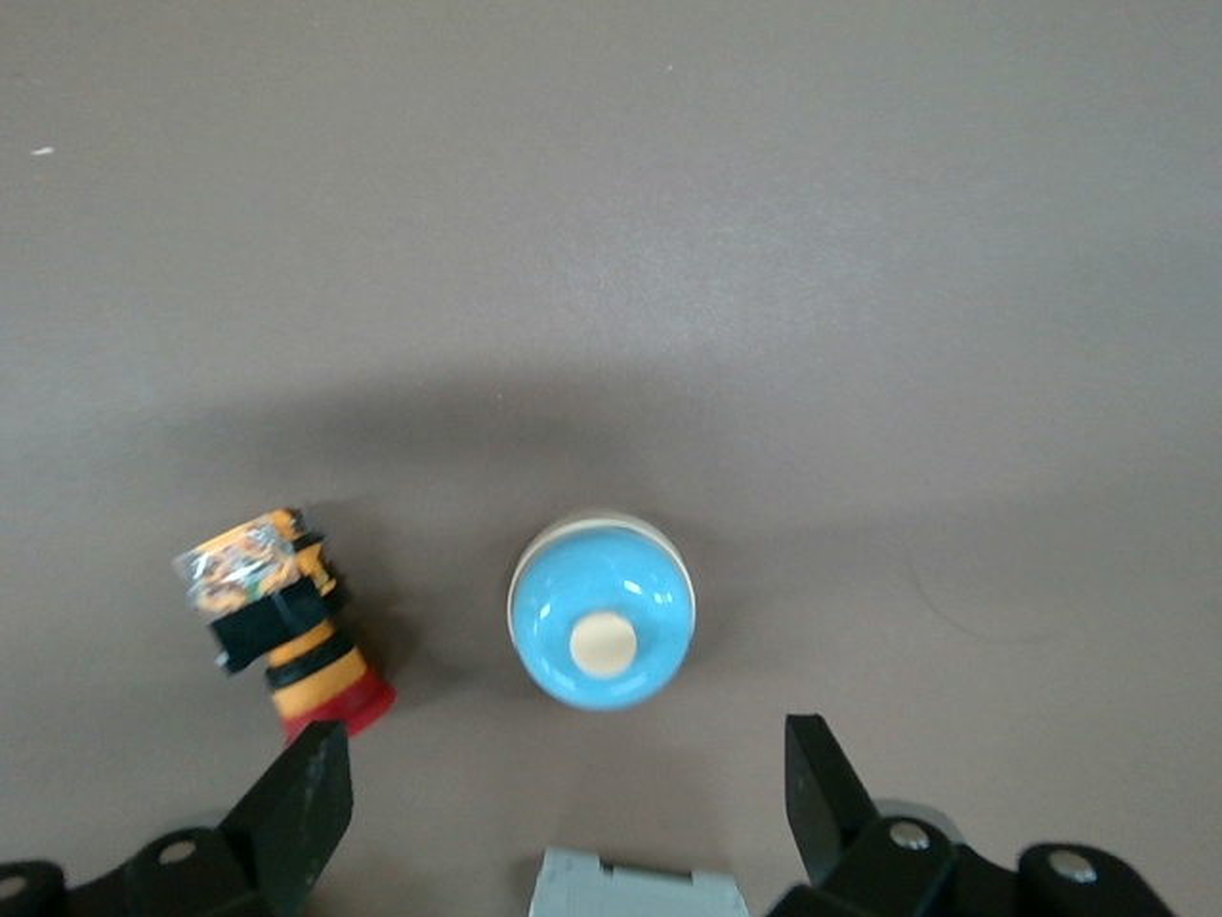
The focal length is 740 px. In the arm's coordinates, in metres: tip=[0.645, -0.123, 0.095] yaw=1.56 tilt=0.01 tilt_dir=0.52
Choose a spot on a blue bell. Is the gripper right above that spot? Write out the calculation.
Blue bell: at (602, 614)
Spot straight below the gripper: (575, 640)
Offset right in the picture ~ 0.008 m
Offset up in the picture ~ 0.008 m
Picture right, in the arm's axes = (cos(yaw), sin(yaw)) = (cos(1.56), sin(1.56)) = (0.011, 1.000)
Picture up, in the arm's axes = (-sin(yaw), cos(yaw)) = (-1.000, 0.011)
Move = offset right * picture right + offset up * picture up = 0.008 * (0.011, 1.000) + 0.008 * (-1.000, 0.011) = (-0.008, 0.008) m
Target = tip + move = (0.645, -0.123) + (-0.008, 0.008) = (0.637, -0.115) m
Distance to move = sqrt((-0.008)**2 + 0.008**2) = 0.011 m
Lined up (within 0.02 m)? 0.011 < 0.02, so yes
